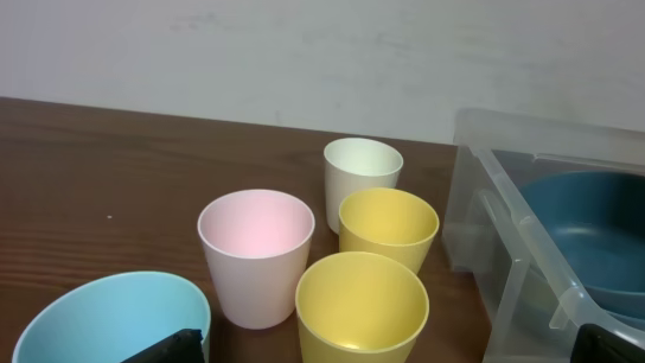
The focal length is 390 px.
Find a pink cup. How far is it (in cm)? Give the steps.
Pixel: (255, 225)
Opposite edges: (256, 190), (256, 328)
Apparent span = 328 - 190 = 138 px
True span: about 10.0 cm
Depth = focal length * true span / apparent span = 390 * 10.0 / 138 = 28.3 cm
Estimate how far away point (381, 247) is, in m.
0.260
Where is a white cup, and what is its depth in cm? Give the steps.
Pixel: (363, 161)
Opposite edges: (325, 186), (395, 183)
Apparent span = sqrt((395 - 325)^2 + (186 - 183)^2) = 70 px
True span: about 6.6 cm
Depth = focal length * true span / apparent span = 390 * 6.6 / 70 = 36.8 cm
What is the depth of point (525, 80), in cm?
58.0
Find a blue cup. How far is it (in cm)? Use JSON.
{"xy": [126, 310], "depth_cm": 20.8}
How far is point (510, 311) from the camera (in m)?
0.230
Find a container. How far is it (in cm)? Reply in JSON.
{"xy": [516, 150], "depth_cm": 38.7}
